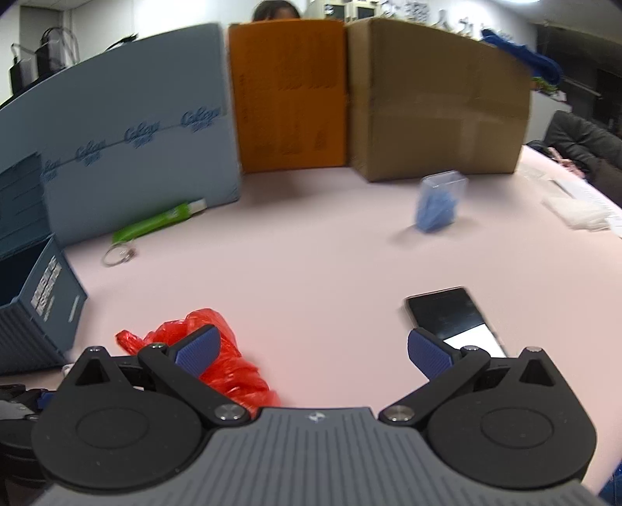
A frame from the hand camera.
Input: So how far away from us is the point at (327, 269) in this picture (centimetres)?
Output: about 31.0 cm
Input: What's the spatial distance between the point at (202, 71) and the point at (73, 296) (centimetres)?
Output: about 32.6 cm
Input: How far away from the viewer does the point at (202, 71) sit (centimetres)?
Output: about 30.6 cm
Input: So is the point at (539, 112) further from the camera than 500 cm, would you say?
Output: no
